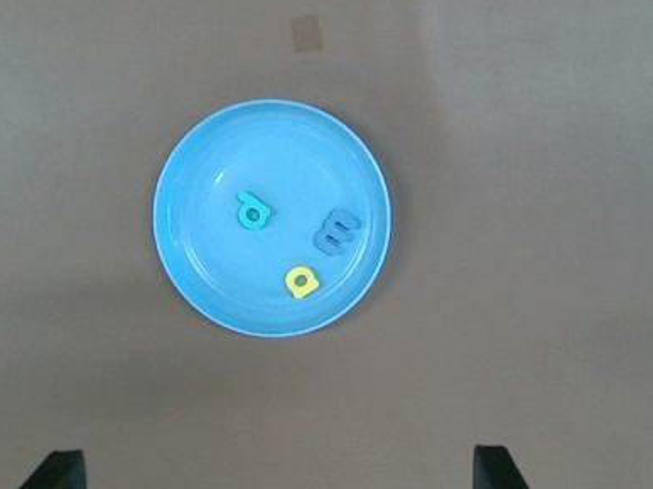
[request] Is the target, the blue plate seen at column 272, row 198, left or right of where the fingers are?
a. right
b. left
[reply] b. left
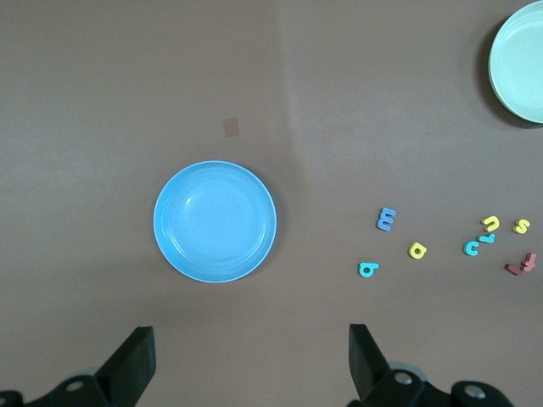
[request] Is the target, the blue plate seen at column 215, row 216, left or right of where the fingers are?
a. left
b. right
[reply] a. left
